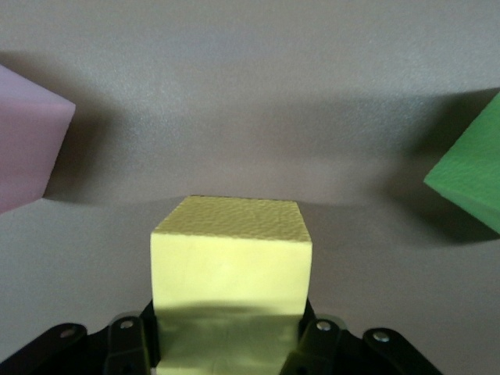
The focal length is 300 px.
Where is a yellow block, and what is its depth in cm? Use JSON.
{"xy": [231, 257], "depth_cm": 11.3}
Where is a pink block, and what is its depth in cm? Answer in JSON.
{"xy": [35, 115], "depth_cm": 13.1}
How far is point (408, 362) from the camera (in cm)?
9.3
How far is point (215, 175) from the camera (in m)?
0.165
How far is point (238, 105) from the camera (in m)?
0.156
